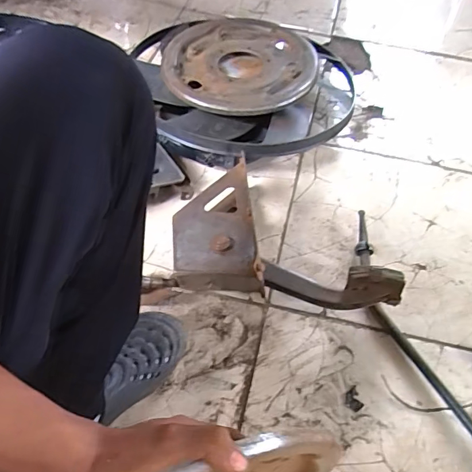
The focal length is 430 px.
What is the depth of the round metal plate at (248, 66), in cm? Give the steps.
Opposite edges: (160, 66), (317, 66)
Real size ~ 30.8 cm
Apparent size = 317 - 160 = 157 px
Depth = focal length * real size / apparent size = 430 * 30.8 / 157 = 84.4 cm
